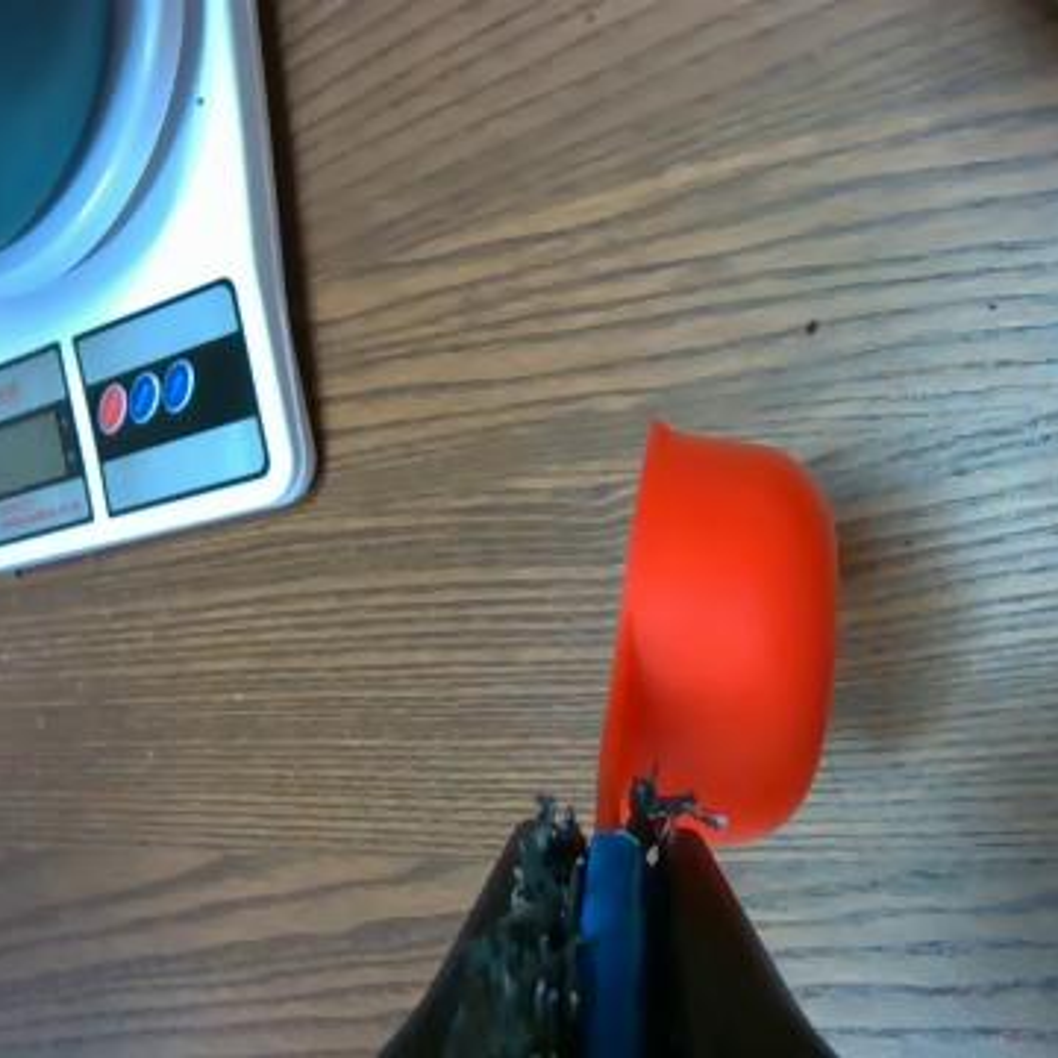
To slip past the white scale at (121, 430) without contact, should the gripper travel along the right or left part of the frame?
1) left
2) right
2
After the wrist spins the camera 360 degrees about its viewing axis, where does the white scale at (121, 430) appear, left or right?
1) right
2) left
2
